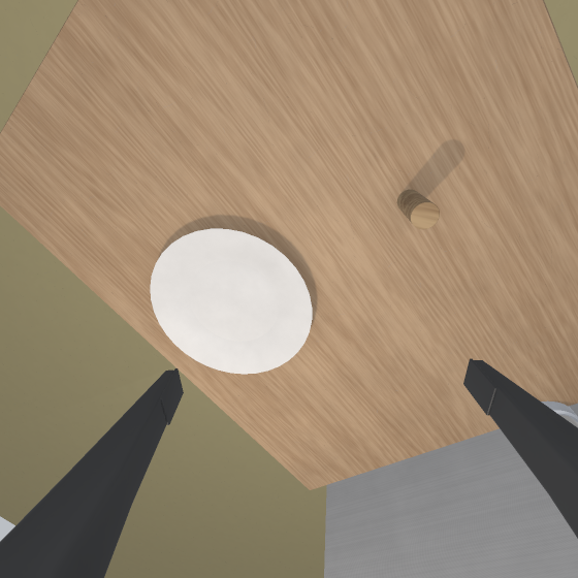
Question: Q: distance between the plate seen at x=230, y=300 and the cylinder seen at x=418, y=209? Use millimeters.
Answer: 287 mm

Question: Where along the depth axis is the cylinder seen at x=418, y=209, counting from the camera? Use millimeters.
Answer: 296 mm

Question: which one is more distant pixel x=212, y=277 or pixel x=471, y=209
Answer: Pixel x=212, y=277

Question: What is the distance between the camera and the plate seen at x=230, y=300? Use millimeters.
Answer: 461 mm

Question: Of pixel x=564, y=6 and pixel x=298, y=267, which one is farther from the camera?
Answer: Pixel x=564, y=6

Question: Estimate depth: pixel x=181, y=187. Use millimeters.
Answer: 398 mm

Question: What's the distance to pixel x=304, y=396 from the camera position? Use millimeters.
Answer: 534 mm

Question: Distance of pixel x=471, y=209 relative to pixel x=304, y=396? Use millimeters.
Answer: 381 mm

